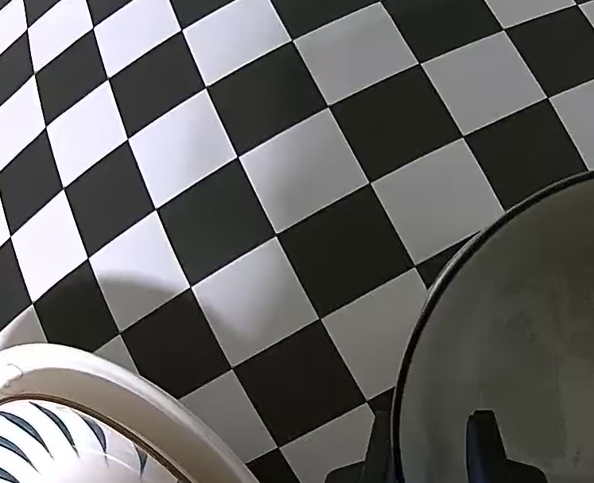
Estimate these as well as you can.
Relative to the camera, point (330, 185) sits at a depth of 19.9 cm.
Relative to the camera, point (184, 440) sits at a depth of 15.0 cm.
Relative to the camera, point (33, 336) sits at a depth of 22.1 cm.
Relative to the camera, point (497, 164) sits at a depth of 18.7 cm.
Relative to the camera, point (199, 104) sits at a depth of 21.4 cm.
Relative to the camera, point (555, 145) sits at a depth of 18.3 cm.
